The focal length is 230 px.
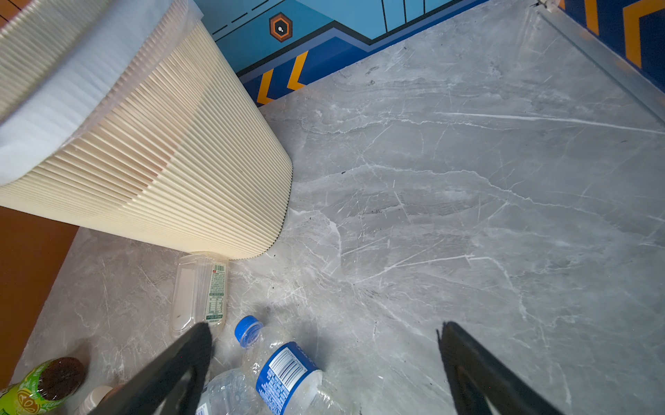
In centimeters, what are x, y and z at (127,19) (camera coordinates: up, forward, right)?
(12.4, 16.8, -14.2)

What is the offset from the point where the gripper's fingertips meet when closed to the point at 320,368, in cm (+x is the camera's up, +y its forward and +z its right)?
(-13.2, 17.7, -0.4)

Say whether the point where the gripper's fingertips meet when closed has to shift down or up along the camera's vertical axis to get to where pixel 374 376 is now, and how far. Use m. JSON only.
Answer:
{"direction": "down", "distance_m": 0.124}

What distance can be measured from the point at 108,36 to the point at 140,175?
92 mm

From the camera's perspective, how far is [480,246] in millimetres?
262

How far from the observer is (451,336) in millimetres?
86

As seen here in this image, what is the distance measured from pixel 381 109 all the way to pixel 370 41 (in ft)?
0.567

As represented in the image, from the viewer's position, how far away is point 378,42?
479mm

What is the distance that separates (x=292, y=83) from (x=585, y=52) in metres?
0.481

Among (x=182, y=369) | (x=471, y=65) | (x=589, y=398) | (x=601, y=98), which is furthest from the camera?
(x=471, y=65)

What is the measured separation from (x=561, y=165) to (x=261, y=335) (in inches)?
15.95

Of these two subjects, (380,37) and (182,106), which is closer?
(182,106)

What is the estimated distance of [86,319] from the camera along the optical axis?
46.5cm

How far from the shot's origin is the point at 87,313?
0.471 meters

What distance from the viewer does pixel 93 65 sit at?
150 mm

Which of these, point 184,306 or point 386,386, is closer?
point 386,386

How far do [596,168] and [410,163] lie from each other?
191 millimetres

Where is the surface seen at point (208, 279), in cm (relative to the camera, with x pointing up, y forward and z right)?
(-10.4, 33.2, -16.6)

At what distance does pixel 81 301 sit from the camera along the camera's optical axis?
0.496m

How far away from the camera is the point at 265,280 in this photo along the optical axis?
0.349 m

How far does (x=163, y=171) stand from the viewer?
20.3cm

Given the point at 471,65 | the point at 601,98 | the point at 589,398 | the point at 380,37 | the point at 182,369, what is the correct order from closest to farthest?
the point at 182,369 → the point at 589,398 → the point at 601,98 → the point at 471,65 → the point at 380,37

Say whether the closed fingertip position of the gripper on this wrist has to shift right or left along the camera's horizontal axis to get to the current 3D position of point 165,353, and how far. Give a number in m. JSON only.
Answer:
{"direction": "left", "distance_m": 0.051}

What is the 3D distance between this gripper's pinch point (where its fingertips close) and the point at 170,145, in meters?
0.196

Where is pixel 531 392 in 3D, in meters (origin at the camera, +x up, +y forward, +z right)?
(-0.046, 0.060, 0.053)

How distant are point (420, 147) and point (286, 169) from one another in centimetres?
21.3

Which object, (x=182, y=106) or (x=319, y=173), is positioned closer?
(x=182, y=106)
